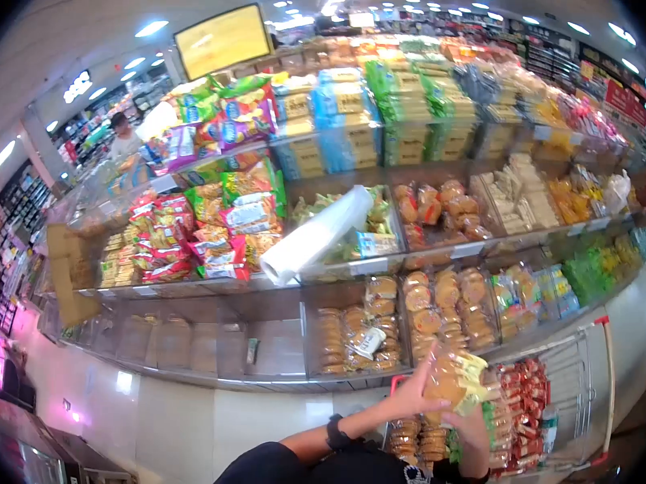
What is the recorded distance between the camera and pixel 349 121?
587 millimetres

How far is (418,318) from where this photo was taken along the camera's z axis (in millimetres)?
676

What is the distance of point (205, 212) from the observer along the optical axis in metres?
0.673

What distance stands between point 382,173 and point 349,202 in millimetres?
217

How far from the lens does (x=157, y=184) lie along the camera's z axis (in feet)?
2.241

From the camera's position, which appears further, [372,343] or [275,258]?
[372,343]

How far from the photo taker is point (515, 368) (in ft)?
1.950

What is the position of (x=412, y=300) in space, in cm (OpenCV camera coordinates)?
(27.4, 17.7, 70.6)

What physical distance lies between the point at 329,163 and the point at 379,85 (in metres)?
0.278

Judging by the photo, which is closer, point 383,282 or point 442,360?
point 442,360

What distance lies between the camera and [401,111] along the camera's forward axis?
0.552 m

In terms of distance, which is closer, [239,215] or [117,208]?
[239,215]

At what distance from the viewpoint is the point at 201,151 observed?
0.679 metres

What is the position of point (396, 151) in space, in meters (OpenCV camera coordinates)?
(0.213, -0.262, 0.661)

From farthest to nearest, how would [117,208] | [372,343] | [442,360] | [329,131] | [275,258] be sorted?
[117,208], [372,343], [329,131], [275,258], [442,360]

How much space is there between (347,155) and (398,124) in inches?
6.74

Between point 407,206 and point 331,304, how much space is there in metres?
0.427

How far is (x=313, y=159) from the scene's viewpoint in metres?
0.686

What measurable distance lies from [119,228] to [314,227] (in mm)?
927

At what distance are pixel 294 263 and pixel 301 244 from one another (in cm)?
5.0

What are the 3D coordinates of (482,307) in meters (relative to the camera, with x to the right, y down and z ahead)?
(0.529, 0.212, 0.677)

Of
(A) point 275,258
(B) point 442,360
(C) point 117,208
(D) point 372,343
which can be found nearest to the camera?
(B) point 442,360

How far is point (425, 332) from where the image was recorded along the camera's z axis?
65.0cm
